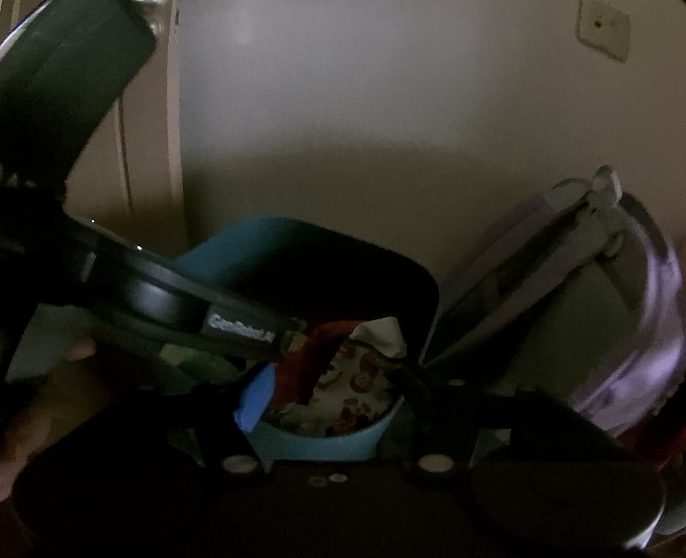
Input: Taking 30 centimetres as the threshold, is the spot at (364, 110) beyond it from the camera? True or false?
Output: true
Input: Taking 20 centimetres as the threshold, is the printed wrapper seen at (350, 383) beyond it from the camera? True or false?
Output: true
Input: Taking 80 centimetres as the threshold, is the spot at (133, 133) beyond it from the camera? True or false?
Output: false
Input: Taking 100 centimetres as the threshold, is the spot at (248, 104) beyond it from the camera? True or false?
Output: false
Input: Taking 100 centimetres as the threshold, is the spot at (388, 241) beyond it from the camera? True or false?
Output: false
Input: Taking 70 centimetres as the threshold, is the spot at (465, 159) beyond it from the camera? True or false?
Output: false
